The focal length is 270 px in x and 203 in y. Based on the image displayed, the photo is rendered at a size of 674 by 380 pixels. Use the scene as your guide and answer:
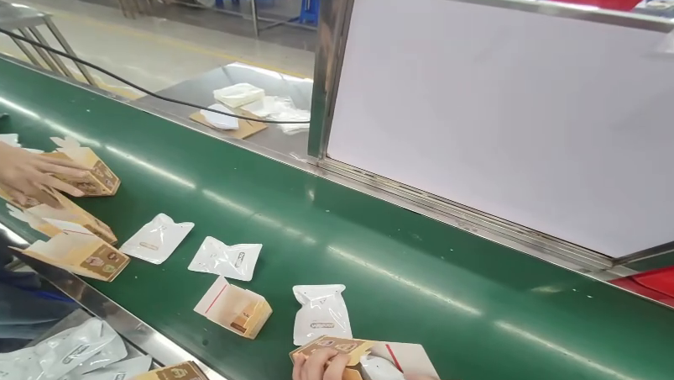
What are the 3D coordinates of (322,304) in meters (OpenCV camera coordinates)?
(-0.022, 0.273, 0.440)

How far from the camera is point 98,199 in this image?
65.5cm

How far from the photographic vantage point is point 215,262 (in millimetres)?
495

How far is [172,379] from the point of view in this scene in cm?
26.7

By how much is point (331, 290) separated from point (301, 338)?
0.123 m

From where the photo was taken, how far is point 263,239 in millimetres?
616

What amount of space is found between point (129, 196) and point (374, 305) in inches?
29.29

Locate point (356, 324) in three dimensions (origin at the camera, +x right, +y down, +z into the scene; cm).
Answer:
(4.1, 34.0, 45.9)

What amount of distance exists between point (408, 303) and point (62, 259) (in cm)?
64.5

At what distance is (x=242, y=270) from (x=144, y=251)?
231 mm

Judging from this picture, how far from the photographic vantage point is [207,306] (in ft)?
1.069

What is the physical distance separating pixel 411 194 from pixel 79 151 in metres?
0.812

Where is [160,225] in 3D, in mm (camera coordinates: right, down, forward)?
(-398, 101, 548)

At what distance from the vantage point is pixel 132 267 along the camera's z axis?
1.570 feet

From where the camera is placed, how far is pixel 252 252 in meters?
0.513

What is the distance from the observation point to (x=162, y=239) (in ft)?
1.741

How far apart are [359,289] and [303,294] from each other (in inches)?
5.31

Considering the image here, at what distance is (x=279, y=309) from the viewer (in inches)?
17.11
